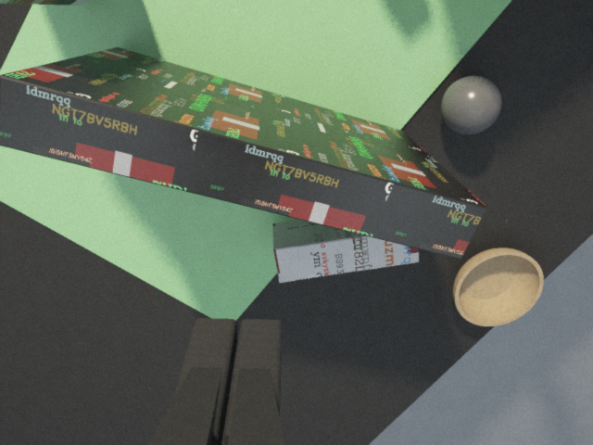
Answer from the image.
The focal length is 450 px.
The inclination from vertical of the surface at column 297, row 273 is 90 degrees.
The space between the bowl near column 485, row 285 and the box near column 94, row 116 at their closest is 115 mm.
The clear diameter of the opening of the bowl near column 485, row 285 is 75 mm.
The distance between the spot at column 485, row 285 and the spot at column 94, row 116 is 376 mm.
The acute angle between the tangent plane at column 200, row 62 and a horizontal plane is 0 degrees.
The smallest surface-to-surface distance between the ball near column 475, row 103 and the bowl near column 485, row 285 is 113 mm.
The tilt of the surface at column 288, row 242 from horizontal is 89 degrees.
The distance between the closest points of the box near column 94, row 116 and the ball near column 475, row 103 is 29 mm.
